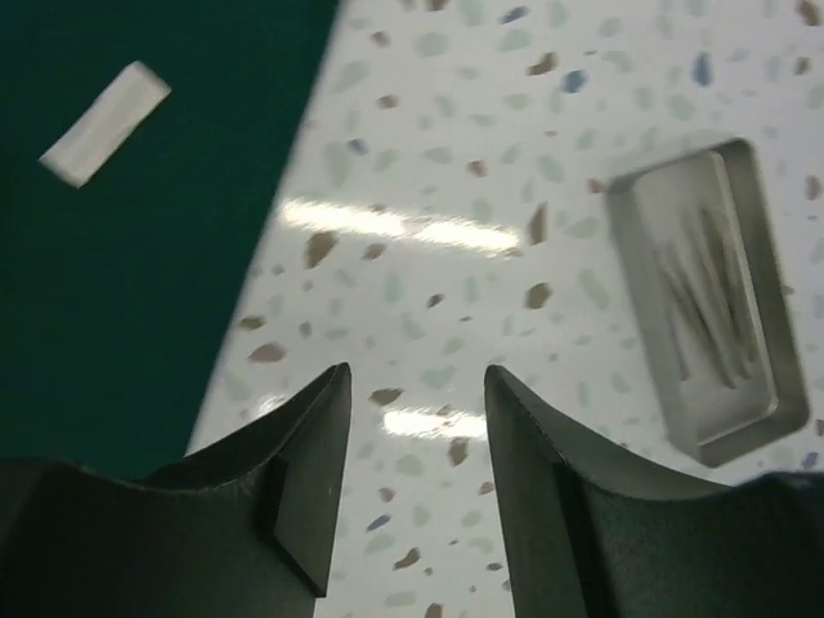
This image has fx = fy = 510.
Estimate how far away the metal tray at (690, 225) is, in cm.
34.3
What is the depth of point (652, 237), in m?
0.333
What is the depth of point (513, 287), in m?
0.324
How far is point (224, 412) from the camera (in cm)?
30.4
